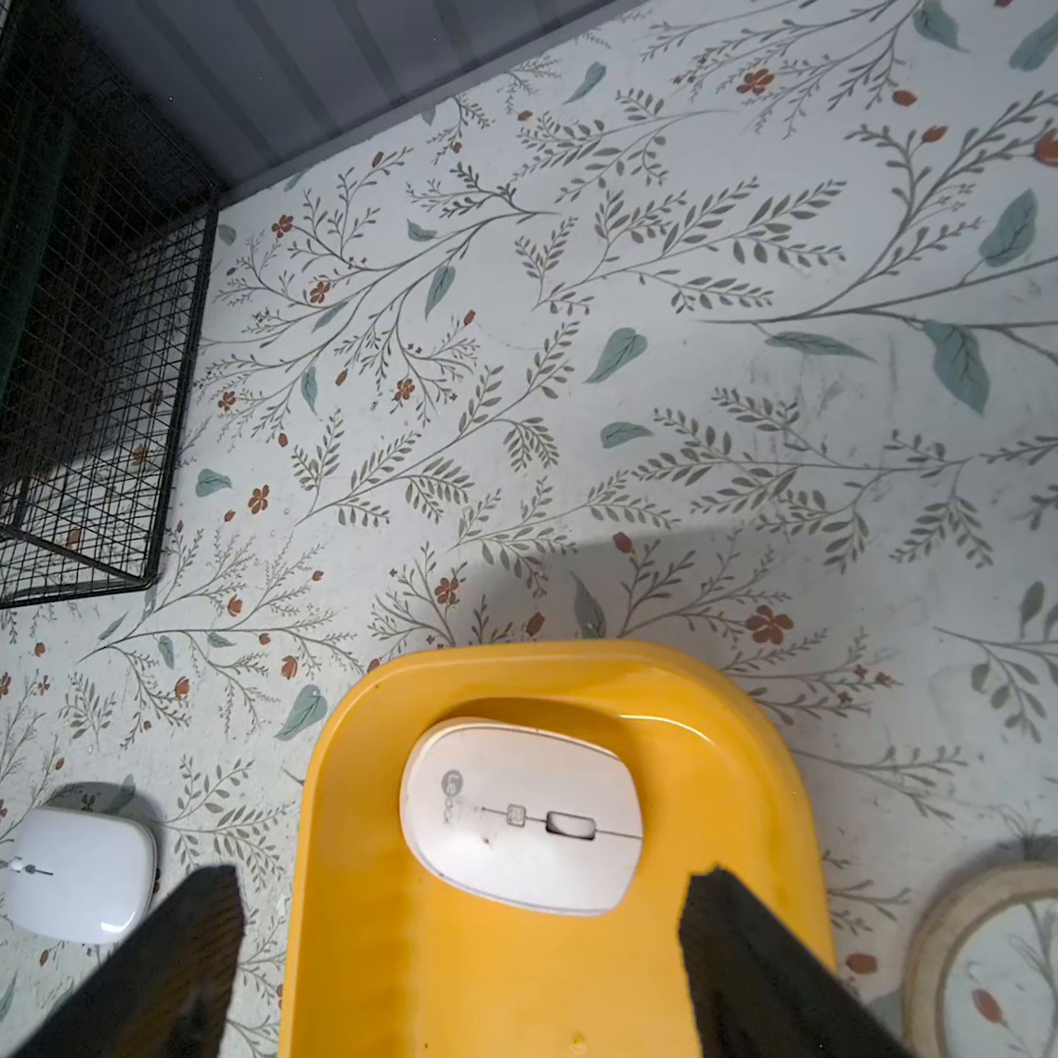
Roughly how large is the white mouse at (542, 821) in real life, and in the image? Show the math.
Real size ≈ 9.1 cm
Edge pixels: (402, 786), (642, 846)
Apparent size = √((642 − 402)² + (846 − 786)²) = 247 px
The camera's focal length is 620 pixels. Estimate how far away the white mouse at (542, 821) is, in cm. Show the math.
Depth = focal length × real size / apparent size = 620 × 9.1 / 247 = 22.8 cm
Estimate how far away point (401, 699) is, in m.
0.236
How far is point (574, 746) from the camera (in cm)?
23.0
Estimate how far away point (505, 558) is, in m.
0.291
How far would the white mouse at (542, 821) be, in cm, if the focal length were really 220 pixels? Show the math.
Depth = focal length × real size / apparent size = 220 × 9.1 / 247 = 8.1 cm
